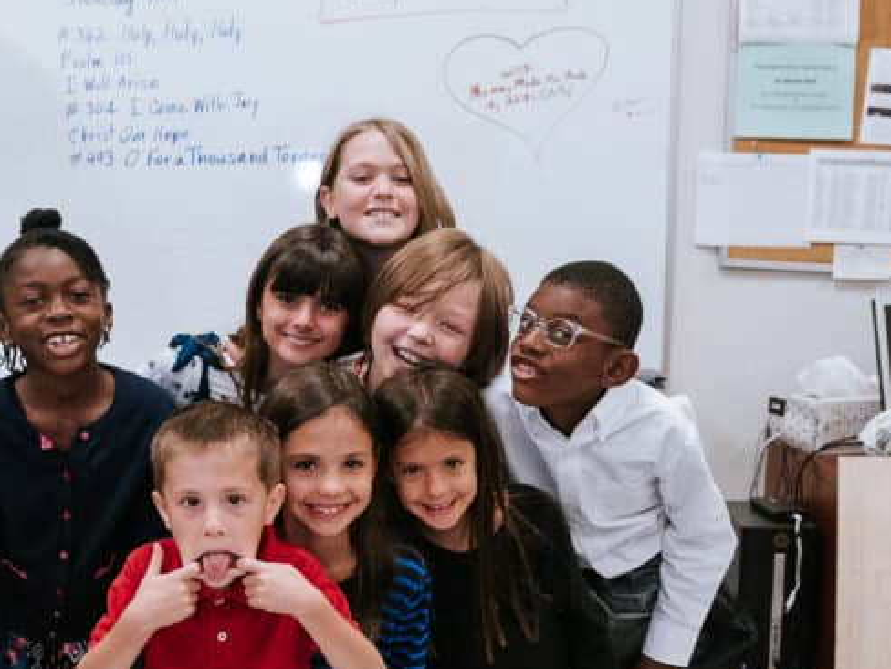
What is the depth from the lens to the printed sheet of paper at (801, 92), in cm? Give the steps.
Edges: (731, 92), (856, 92)
Real span across the view ≈ 26.3 cm
Span in the image = 856 - 731 = 125 px
Focal length ≈ 1260 px
Depth = focal length · real span / span in the image = 1260 · 26.3 / 125 = 265.1 cm
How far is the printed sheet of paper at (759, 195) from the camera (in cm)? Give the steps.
Edges: (695, 201), (809, 200)
Real span across the view ≈ 24.7 cm
Span in the image = √((809 - 695)² + (201 - 200)²) = 114 px
Depth = focal length · real span / span in the image = 1260 · 24.7 / 114 = 273.0 cm
